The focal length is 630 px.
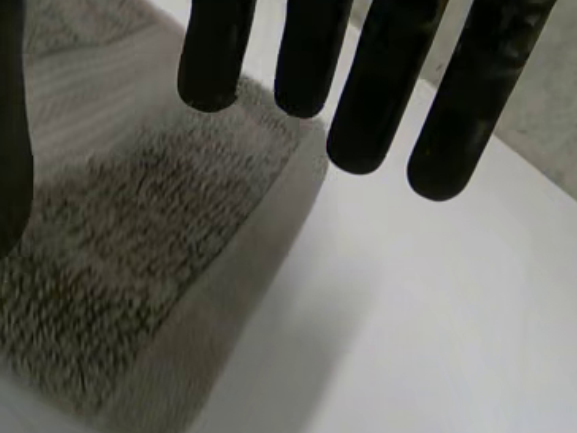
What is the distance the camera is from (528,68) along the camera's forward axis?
577 mm

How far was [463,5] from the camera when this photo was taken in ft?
1.889

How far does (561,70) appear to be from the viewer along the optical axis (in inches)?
22.42

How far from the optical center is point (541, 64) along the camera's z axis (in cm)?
57.2

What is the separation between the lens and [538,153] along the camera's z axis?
60.0 centimetres

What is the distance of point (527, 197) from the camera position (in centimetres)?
50.8
